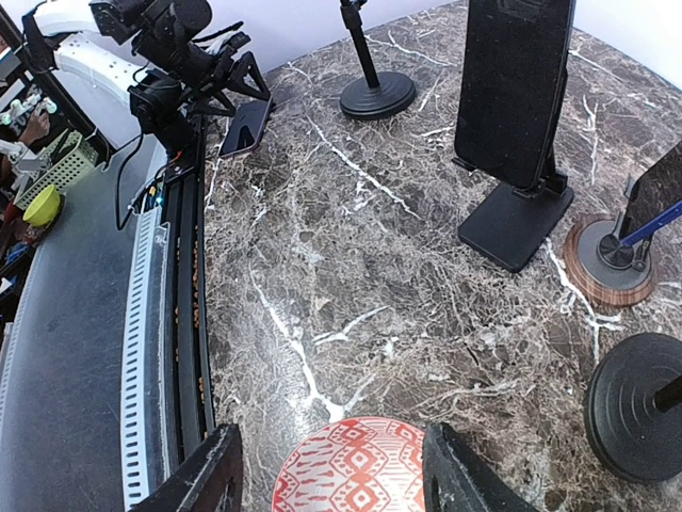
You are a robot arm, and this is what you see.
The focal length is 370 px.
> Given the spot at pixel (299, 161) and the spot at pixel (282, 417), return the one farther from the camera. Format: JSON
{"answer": "spot at pixel (299, 161)"}
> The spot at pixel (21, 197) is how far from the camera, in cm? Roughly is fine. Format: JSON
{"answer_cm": 73}
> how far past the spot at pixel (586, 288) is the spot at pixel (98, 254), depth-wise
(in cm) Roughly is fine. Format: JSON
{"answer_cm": 28}
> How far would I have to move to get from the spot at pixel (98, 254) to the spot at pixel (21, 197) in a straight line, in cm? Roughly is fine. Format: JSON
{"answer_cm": 51}
